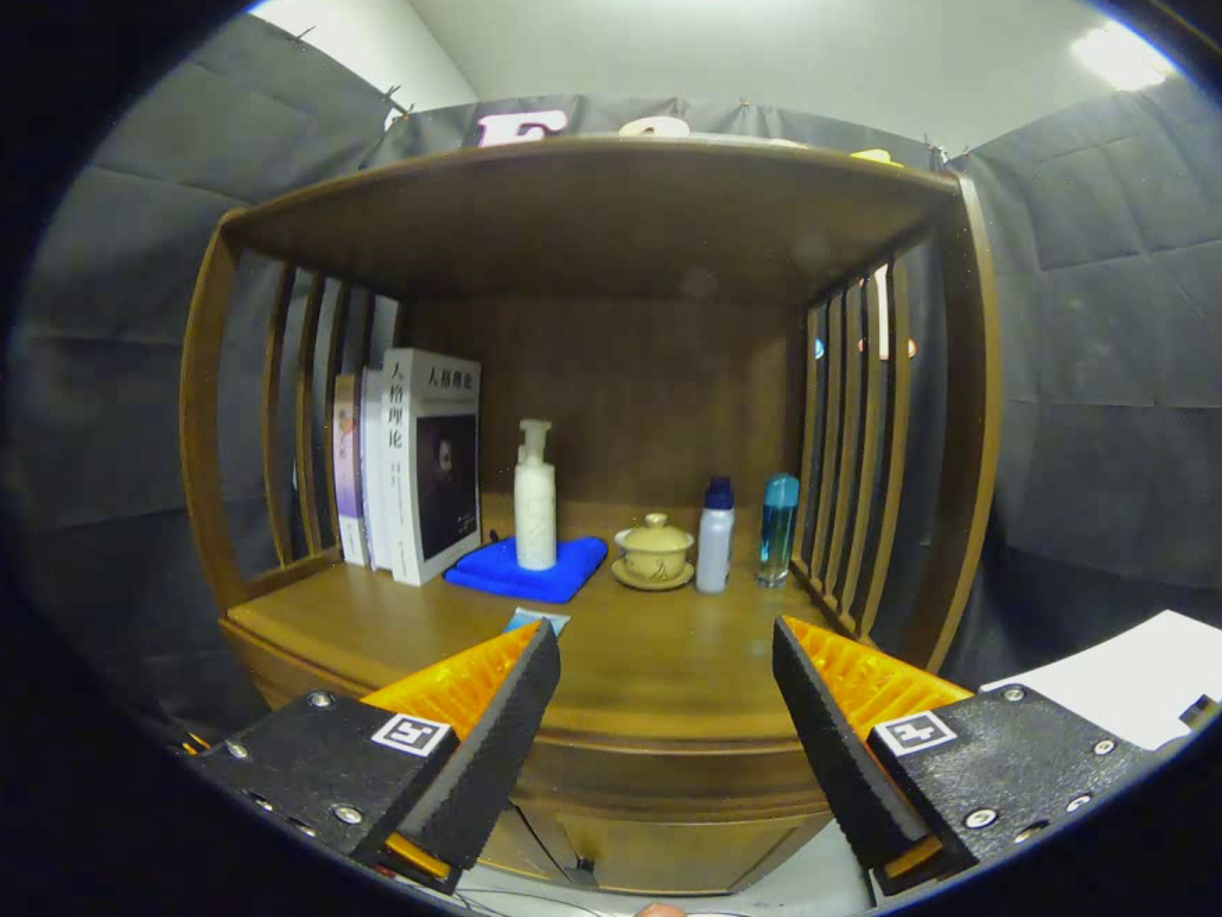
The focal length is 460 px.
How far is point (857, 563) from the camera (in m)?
0.336
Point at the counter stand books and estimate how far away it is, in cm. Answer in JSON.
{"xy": [429, 464], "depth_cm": 42.0}
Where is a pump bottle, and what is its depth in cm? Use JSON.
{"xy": [535, 499], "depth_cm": 44.8}
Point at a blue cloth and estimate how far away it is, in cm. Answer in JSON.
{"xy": [523, 583], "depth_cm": 40.7}
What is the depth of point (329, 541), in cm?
39.6
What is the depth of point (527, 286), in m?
0.481
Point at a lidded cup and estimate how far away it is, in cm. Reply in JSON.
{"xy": [654, 552], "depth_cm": 42.8}
